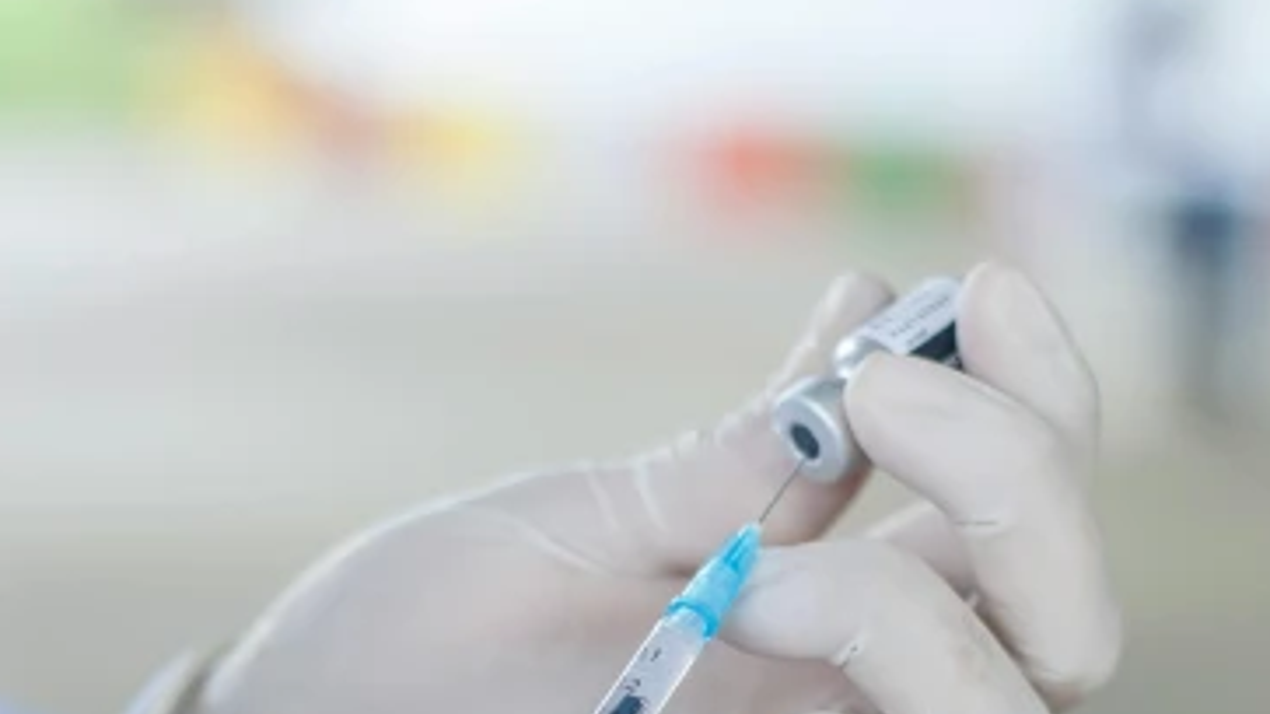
**Question:** Can you tell how far the small vial is from the camera? Give it in m.
**Answer:** 0.784 meters

**Question:** The white latex glove at [781, 673] is how far from the camera? Give it in m.
**Answer:** 0.798 meters

**Question:** What's the camera's distance to the syringe? Give it in m.
**Answer:** 0.755 meters

